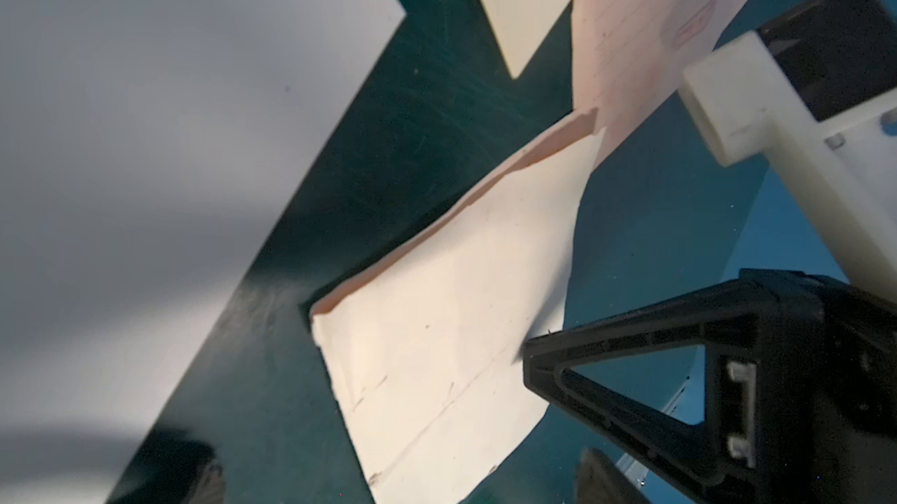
From the fingertips, the distance to the envelope at pixel (448, 377) comes to fifty millimetres.
